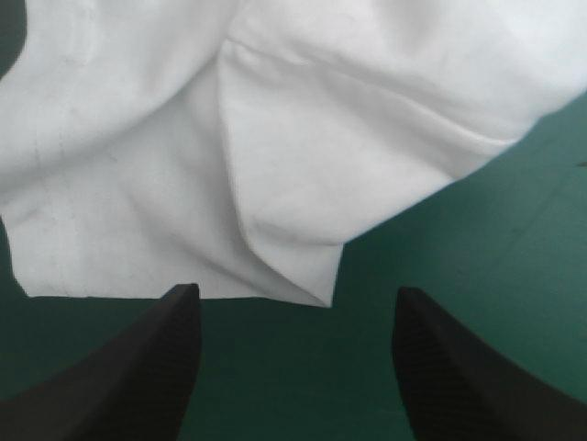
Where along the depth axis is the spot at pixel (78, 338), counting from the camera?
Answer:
16.8 cm
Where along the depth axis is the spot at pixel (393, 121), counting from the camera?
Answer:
12.9 cm
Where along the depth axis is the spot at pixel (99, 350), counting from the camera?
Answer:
8.5 cm
